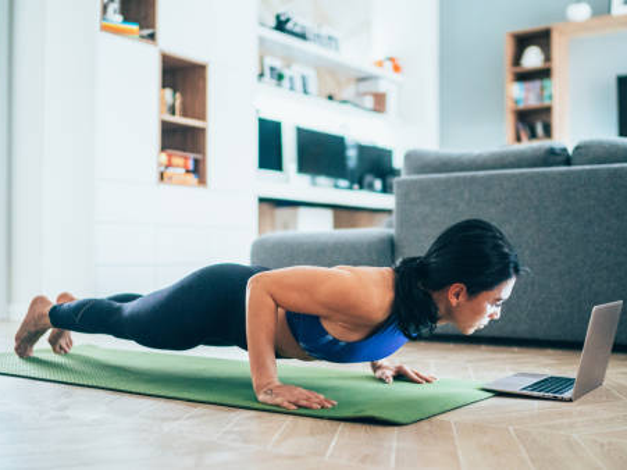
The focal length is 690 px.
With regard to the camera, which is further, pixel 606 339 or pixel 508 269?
pixel 606 339

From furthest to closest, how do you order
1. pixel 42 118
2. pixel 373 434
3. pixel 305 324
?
pixel 42 118 > pixel 305 324 > pixel 373 434

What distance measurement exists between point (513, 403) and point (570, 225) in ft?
4.19

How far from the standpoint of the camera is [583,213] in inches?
111

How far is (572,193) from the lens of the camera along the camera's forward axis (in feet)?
9.29

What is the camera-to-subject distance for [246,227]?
16.6 feet

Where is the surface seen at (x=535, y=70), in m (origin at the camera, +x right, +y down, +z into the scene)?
(2.21, -1.64, 6.81)

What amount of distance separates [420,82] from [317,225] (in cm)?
230

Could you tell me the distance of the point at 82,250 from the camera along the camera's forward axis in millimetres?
4040

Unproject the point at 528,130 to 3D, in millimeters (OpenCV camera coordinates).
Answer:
(2144, -1045, 6824)

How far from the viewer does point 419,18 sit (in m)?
7.46

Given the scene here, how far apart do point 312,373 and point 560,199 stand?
1.34 metres

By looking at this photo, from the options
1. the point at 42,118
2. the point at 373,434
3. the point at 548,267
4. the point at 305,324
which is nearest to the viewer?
the point at 373,434

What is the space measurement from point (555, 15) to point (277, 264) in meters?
5.00

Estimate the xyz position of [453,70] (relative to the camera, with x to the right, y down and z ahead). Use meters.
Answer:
(1.56, -1.83, 7.67)

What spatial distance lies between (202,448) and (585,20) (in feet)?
20.7

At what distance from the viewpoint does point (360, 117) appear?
7.01 meters

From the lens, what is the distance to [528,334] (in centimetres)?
292

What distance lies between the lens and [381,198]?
6.85 m

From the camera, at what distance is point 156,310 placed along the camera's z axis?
1.99m

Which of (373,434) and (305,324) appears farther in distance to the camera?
(305,324)

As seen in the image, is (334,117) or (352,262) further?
(334,117)

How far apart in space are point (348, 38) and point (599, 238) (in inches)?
207
